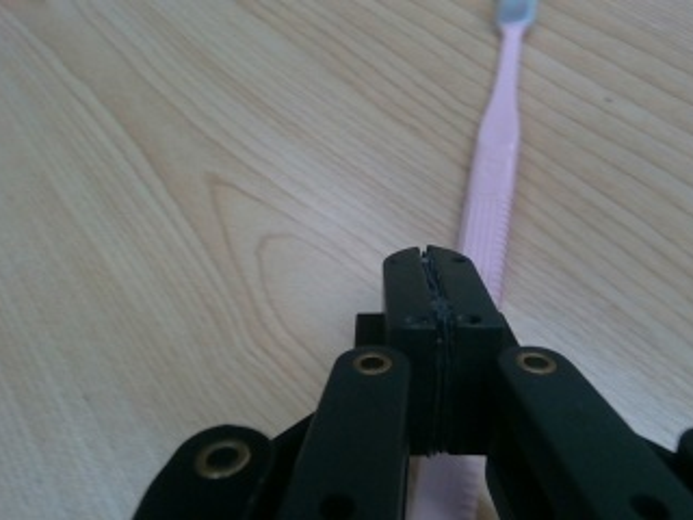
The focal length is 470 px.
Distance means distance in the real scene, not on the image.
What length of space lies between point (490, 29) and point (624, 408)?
13.3cm

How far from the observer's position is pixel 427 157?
0.143 m

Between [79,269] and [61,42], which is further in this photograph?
[61,42]

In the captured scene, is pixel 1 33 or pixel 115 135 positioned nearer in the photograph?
pixel 115 135

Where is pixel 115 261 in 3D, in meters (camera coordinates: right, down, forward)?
(-0.067, 0.000, 0.144)

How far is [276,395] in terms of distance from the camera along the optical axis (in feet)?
0.383

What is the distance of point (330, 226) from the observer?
13.7cm

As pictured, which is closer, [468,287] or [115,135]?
[468,287]

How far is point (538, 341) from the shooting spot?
0.112m

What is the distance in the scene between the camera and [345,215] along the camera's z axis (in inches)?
5.43

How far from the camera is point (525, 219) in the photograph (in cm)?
12.8

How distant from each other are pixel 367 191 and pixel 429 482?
8.3 cm

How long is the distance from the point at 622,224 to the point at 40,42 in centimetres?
22.9

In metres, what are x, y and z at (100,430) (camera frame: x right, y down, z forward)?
(-0.060, 0.042, 0.120)

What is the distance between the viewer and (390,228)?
13.3cm

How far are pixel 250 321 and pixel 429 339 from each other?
2.54 inches

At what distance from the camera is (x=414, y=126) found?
15.0 centimetres

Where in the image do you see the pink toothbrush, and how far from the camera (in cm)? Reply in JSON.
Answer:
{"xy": [494, 163], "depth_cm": 13.8}
